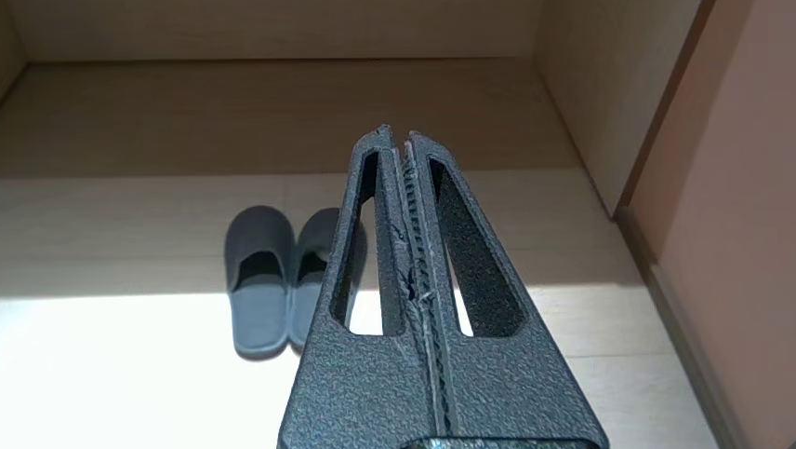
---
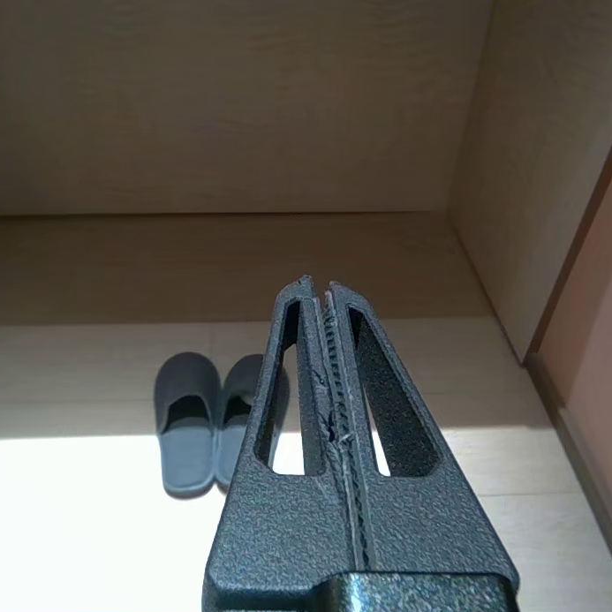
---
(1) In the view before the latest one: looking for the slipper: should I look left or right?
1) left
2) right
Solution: 1
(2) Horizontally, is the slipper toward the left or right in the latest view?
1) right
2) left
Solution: 2
